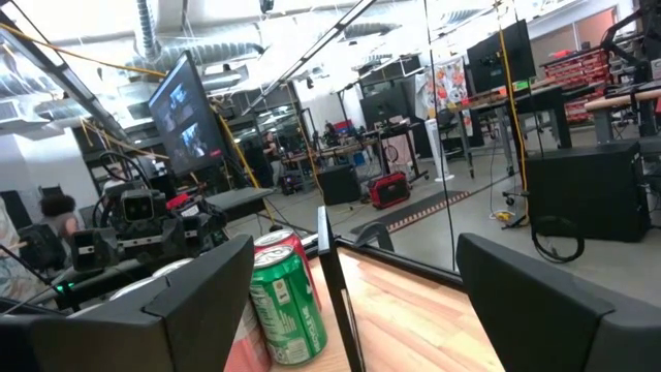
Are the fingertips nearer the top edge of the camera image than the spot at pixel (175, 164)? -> no
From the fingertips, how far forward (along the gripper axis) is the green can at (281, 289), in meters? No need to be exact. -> 0.19
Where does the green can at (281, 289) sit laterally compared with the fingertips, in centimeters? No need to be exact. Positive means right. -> -6
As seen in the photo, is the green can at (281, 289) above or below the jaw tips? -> below
